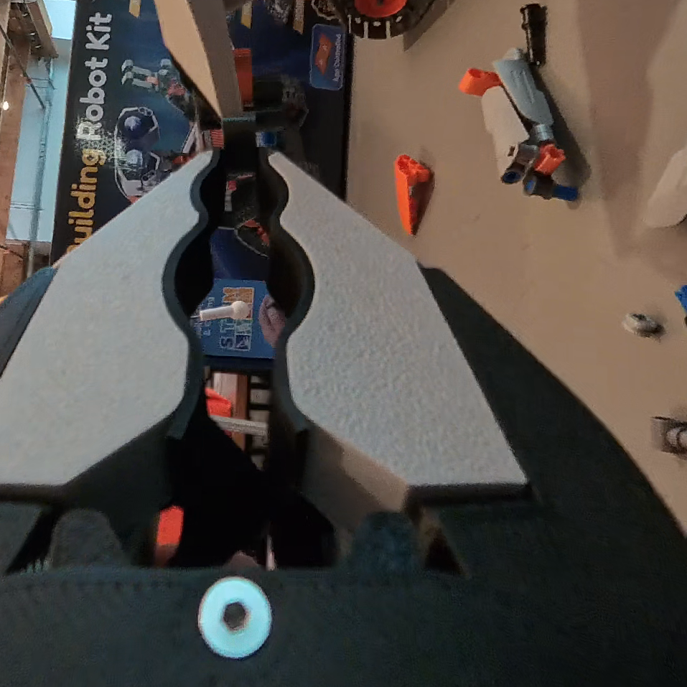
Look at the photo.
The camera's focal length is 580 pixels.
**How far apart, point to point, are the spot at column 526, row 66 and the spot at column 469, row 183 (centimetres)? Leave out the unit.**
6.2

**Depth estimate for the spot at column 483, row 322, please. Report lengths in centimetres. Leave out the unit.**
9.0

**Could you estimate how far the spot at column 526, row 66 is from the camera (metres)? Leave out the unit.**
0.226

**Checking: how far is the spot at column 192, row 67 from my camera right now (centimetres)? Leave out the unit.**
12.8

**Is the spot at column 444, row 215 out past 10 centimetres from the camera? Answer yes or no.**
Yes

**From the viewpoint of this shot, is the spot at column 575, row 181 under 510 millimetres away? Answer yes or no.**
Yes

